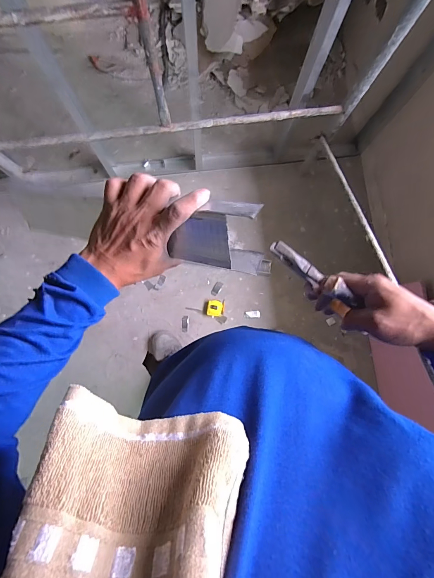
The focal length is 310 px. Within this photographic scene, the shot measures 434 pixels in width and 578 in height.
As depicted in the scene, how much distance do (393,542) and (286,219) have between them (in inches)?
53.46

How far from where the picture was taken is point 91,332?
135.2 cm

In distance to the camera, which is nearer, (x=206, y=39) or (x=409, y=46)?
(x=409, y=46)

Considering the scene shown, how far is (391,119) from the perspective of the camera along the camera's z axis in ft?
4.08

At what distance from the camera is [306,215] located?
4.839ft

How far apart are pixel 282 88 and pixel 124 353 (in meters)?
1.45

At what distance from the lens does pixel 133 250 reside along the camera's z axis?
0.35 m

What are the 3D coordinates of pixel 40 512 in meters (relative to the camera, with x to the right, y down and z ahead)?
(-0.090, 0.114, 0.155)

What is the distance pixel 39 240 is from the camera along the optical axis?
1.51 m

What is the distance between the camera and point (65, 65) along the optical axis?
1.45 meters

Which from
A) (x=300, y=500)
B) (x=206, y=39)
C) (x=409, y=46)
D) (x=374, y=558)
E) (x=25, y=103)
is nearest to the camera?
(x=374, y=558)

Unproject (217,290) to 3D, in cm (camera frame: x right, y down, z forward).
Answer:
(0.3, 0.5, 140.2)

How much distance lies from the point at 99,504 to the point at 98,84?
6.144ft

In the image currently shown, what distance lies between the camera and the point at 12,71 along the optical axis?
4.874 ft

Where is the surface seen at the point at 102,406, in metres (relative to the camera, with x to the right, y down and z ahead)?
(-0.083, 0.086, 0.222)

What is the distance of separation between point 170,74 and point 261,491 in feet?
5.90

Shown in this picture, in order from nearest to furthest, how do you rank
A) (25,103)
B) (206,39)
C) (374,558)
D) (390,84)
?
1. (374,558)
2. (390,84)
3. (206,39)
4. (25,103)

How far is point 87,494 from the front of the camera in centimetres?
16.9

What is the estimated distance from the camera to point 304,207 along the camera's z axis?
147.4 centimetres

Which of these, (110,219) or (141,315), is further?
(141,315)

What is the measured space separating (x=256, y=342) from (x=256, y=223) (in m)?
1.14

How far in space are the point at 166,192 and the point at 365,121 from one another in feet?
4.64

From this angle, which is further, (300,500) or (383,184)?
(383,184)
